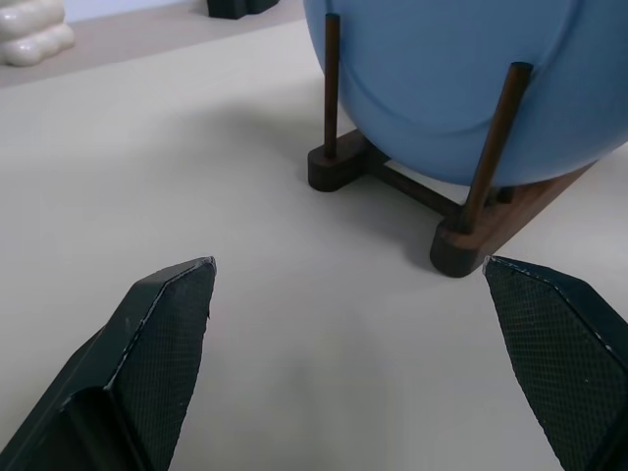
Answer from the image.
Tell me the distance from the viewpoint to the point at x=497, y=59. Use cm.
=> 14 cm
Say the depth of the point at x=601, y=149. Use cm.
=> 14 cm
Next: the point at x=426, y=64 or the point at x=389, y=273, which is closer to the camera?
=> The point at x=426, y=64
